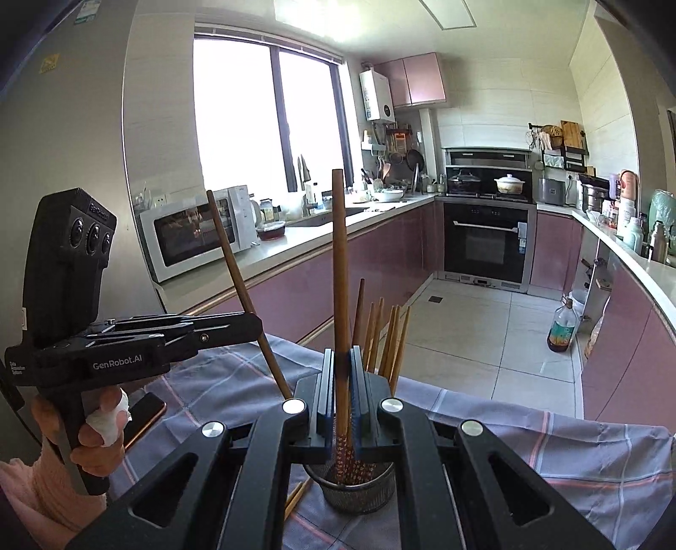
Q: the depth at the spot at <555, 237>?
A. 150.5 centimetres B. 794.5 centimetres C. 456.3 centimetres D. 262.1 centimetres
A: A.
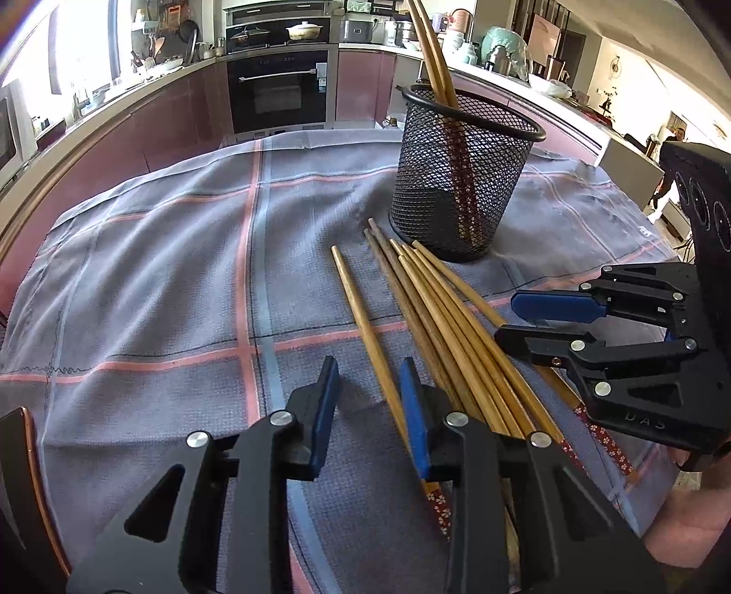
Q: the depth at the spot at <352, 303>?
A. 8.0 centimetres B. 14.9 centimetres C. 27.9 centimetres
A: B.
